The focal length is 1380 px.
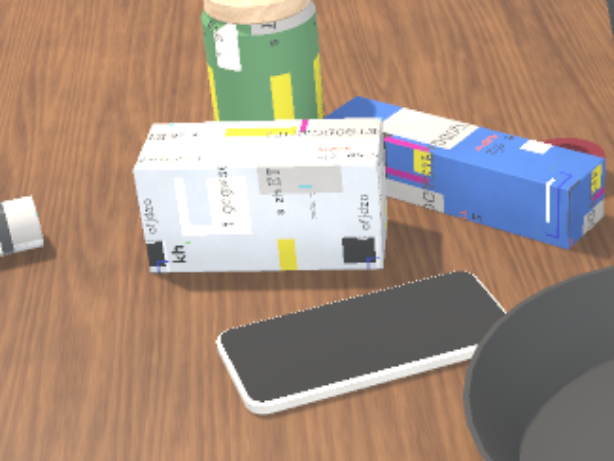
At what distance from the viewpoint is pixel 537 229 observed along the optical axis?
844mm

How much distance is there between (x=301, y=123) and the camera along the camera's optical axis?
2.789ft

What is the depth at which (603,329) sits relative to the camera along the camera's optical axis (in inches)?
28.78

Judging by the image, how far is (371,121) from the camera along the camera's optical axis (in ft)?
2.771

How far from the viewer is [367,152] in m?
0.811

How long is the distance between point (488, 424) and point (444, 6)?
23.79 inches

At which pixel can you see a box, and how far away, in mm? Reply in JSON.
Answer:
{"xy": [263, 195], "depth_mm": 816}

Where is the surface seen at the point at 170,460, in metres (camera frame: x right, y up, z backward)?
(-0.069, -0.117, -0.697)

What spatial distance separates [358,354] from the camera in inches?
29.46

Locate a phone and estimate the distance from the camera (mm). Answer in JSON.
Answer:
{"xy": [358, 341], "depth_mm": 759}

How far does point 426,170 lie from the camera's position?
0.879 meters

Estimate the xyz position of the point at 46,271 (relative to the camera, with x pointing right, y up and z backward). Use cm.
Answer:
(-16.3, -2.6, -86.6)

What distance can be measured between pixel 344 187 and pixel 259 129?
0.074 meters

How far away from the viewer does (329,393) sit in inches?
28.64
